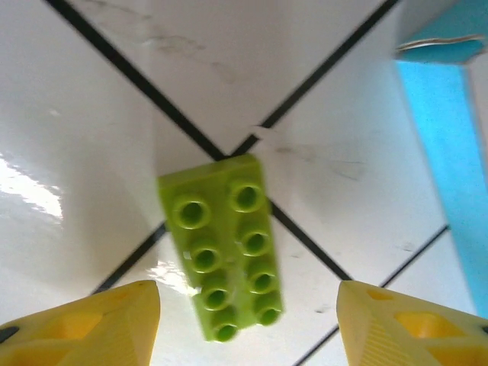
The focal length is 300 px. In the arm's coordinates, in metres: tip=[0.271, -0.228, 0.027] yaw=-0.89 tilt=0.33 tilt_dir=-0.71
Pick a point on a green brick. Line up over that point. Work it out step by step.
Green brick: at (225, 255)
Where the gripper would land: (237, 273)
Offset right in the picture ~ -0.004 m
Offset up in the picture ~ 0.008 m
Picture right, in the arm's axes = (cos(yaw), sin(yaw)) = (cos(-0.89), sin(-0.89)) = (0.629, -0.777)
Picture up, in the arm's axes = (-sin(yaw), cos(yaw)) = (0.777, 0.629)
Move = offset right * picture right + offset up * picture up = -0.004 * (0.629, -0.777) + 0.008 * (0.777, 0.629) = (0.004, 0.008) m
Goal = tip + move = (0.271, -0.228) + (0.004, 0.008) = (0.275, -0.220) m
Length of the move = sqrt(0.004**2 + 0.008**2) = 0.009 m
Lined up before the move (within 0.02 m)? 0.009 < 0.02, so yes
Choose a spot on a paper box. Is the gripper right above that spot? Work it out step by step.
Paper box: at (446, 168)
Where the gripper would land: (237, 273)
Offset right in the picture ~ 0.081 m
Offset up in the picture ~ 0.030 m
Picture right, in the arm's axes = (cos(yaw), sin(yaw)) = (cos(-0.89), sin(-0.89)) = (0.629, -0.777)
Picture up, in the arm's axes = (-sin(yaw), cos(yaw)) = (0.777, 0.629)
Move = offset right * picture right + offset up * picture up = 0.081 * (0.629, -0.777) + 0.030 * (0.777, 0.629) = (0.074, -0.044) m
Goal = tip + move = (0.271, -0.228) + (0.074, -0.044) = (0.345, -0.272) m
Length of the move = sqrt(0.074**2 + (-0.044)**2) = 0.086 m
Lined up (within 0.02 m)? 0.086 >= 0.02, so no
